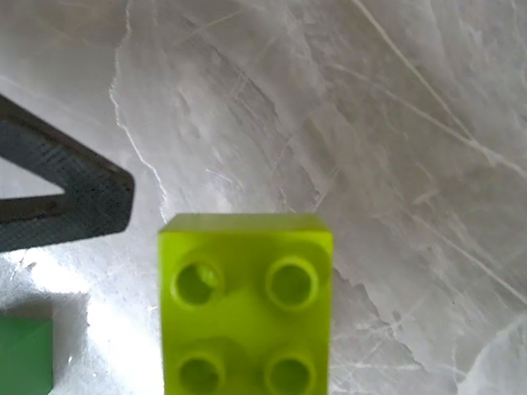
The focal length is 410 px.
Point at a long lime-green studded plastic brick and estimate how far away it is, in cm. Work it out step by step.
Pixel: (245, 268)
Endpoints: (165, 388), (326, 388)
Apparent size = 326 - 165 = 161 px
Real size ≈ 3.0 cm
Distance = focal length × real size / apparent size = 410 × 3.0 / 161 = 7.6 cm
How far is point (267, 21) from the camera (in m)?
0.165
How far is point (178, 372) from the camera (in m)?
0.075
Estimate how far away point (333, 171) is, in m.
0.171
